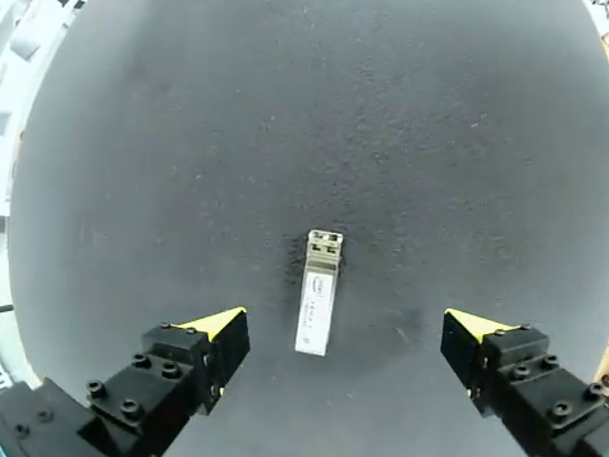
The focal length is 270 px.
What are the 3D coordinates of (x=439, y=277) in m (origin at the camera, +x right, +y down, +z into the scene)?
(0.061, 0.023, 0.111)

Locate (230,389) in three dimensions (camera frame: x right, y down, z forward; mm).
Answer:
(-45, 92, 130)

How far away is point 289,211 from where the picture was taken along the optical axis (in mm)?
125

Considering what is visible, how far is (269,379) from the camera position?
0.413 ft

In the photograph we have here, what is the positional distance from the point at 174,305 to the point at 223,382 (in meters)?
0.07

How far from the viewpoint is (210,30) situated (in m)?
0.14

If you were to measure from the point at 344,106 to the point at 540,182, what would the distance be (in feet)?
0.37

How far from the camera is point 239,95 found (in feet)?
0.43

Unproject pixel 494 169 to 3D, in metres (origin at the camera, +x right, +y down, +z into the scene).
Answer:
(0.092, -0.028, 0.105)

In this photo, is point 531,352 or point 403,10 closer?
point 531,352

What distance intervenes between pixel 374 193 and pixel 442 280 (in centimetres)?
5.1

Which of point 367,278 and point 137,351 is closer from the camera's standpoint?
point 367,278

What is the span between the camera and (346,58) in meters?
0.12

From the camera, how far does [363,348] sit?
117 mm

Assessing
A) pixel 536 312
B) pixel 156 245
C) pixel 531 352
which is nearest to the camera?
pixel 531 352

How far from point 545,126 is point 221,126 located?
183 mm

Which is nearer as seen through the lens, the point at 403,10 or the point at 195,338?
the point at 195,338

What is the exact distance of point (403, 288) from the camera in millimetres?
114

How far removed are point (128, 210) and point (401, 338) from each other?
172 mm

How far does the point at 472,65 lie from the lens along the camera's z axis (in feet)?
0.35

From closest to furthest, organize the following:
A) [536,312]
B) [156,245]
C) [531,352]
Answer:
[531,352] < [536,312] < [156,245]

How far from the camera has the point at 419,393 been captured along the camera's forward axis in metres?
0.11

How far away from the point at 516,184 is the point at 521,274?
4.6 centimetres
